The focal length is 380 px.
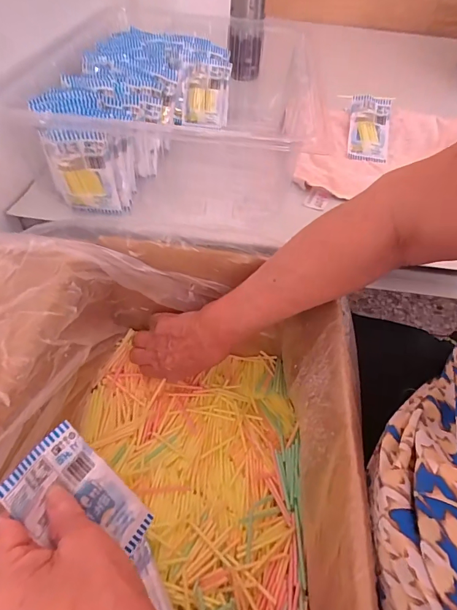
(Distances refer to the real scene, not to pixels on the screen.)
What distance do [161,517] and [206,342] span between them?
17.8 cm

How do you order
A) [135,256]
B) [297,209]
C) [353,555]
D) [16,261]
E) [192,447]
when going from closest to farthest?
1. [353,555]
2. [16,261]
3. [135,256]
4. [192,447]
5. [297,209]

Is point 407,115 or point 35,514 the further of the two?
point 407,115

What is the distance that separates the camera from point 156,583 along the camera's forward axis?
0.347m

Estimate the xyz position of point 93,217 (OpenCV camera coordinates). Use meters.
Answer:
(-0.165, -0.107, 0.465)

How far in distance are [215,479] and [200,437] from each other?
0.049m

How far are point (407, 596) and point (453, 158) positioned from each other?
0.270 metres

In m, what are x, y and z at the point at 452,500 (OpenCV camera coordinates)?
(0.123, 0.107, 0.207)

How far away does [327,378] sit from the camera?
0.332 meters

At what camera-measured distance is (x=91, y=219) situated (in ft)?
1.528

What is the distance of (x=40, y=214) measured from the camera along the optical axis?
0.458 m

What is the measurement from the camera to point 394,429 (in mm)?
280

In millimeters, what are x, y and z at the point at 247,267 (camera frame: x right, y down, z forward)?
(21, -40, 410)

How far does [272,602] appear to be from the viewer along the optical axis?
34.8 cm

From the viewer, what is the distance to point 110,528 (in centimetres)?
28.1

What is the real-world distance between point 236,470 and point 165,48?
628mm

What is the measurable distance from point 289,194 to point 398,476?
1.248ft

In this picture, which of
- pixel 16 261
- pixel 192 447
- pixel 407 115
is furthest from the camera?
pixel 407 115

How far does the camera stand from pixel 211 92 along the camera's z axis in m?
0.605

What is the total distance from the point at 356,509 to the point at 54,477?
8.24 inches

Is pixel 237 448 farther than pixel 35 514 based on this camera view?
Yes

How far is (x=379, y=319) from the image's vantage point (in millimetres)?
528

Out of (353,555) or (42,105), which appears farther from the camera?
(42,105)
